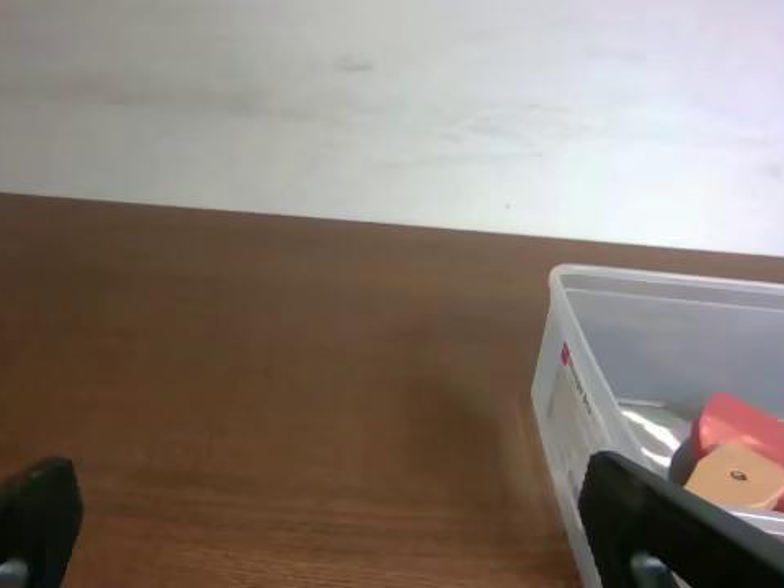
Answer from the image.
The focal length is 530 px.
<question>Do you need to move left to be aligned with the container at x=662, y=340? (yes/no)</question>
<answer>No</answer>
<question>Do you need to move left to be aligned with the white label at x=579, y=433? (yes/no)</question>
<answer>No</answer>
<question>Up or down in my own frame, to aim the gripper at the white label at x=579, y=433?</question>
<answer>Down</answer>
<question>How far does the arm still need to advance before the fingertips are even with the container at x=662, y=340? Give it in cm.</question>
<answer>22.6cm</answer>
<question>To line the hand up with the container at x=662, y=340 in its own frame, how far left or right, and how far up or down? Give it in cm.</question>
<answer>21.4cm to the right, 10.6cm down</answer>
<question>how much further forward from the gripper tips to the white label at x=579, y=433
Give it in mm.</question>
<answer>141mm</answer>
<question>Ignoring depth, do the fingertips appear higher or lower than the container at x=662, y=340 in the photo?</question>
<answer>Lower</answer>
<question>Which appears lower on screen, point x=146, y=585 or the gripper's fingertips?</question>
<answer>Point x=146, y=585</answer>
